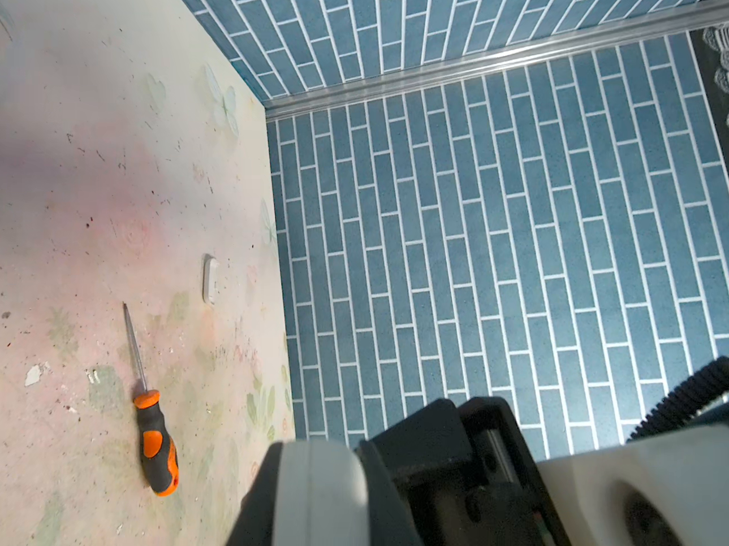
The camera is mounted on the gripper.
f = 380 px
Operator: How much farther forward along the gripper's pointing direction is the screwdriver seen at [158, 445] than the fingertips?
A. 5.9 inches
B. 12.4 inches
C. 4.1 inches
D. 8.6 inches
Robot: A.
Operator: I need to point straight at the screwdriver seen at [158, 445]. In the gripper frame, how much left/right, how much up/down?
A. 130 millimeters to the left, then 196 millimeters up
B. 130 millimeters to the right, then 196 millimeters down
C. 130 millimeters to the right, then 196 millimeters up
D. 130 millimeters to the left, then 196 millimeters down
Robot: D.
